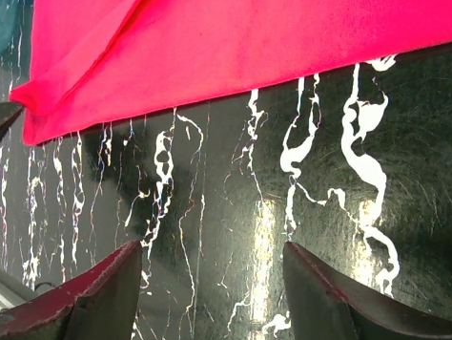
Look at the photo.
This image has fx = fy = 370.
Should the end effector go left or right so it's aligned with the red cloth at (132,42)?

Left

